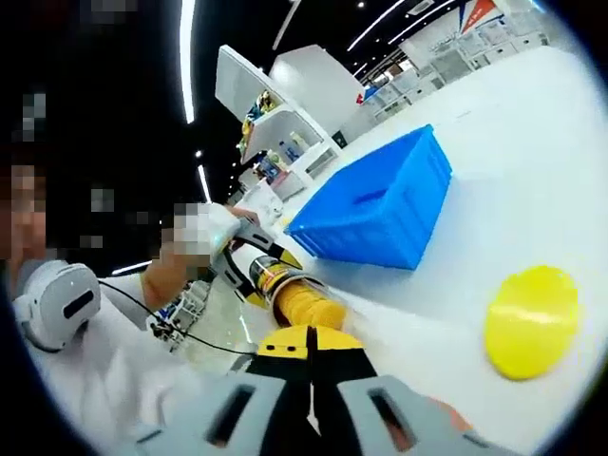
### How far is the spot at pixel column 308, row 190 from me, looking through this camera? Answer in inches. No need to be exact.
Estimated at 40 inches.

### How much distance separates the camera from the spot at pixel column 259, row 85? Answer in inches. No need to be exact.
44 inches.

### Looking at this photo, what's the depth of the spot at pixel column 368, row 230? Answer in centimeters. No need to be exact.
About 16 centimeters from the camera.

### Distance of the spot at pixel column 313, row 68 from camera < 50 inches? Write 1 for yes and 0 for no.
0

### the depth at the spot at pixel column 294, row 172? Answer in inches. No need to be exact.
The depth is 45 inches.

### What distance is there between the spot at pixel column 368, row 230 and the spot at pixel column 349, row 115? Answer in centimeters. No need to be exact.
Straight line: 283 centimeters.

